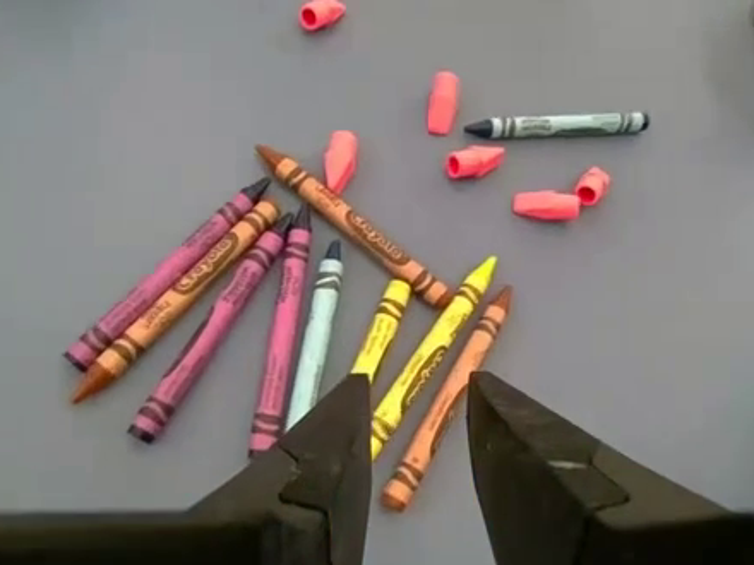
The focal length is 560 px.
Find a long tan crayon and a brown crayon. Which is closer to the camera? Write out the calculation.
Long tan crayon: at (405, 267), depth ≈ 20.1 cm
Brown crayon: at (170, 307), depth ≈ 17.8 cm
Compare the depths: 17.8 < 20.1
Answer: brown crayon
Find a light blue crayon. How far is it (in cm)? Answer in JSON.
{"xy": [329, 274], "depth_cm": 19.4}
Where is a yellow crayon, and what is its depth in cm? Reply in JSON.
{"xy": [420, 367], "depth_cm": 18.8}
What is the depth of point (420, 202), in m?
0.22
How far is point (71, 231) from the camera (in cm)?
18.9
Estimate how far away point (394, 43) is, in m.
0.25
